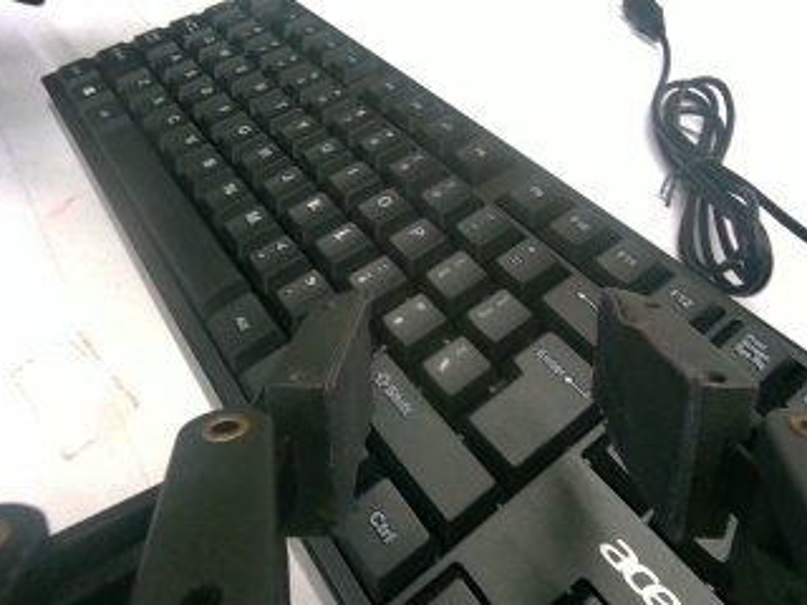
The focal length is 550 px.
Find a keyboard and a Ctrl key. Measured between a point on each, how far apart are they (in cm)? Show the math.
Keyboard: at (303, 182), depth ≈ 19.0 cm
Ctrl key: at (387, 543), depth ≈ 11.8 cm
Gap across the image ≈ 10.0 cm
Depth gap = 19.0 - 11.8 = 7.2 cm
Total distance = √(gap across the image² + depth gap²) = √(10.0² + 7.2²) = 12.3 cm
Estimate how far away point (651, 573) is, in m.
0.11
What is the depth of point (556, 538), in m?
0.12
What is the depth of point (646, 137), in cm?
23.0
